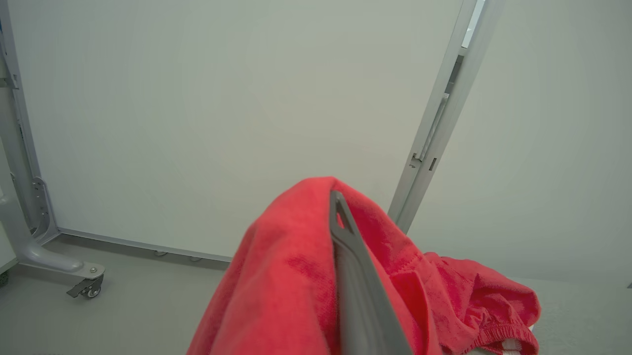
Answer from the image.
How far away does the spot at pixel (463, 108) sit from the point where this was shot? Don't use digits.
Fifty-seven centimetres.
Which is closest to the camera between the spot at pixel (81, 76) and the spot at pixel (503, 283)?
The spot at pixel (503, 283).
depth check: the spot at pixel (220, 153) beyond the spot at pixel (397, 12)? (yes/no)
Yes.
